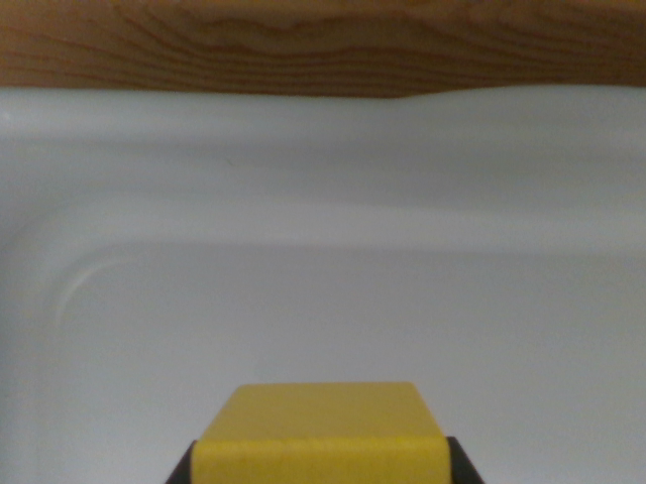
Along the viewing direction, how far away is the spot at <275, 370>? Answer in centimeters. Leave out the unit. 32.8
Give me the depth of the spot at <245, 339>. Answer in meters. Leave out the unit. 0.328
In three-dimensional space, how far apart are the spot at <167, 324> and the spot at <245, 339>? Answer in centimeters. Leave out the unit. 4.2
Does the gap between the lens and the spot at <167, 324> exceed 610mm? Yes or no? no
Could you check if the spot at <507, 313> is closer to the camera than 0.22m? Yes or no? no
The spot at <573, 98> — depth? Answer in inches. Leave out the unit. 8.2
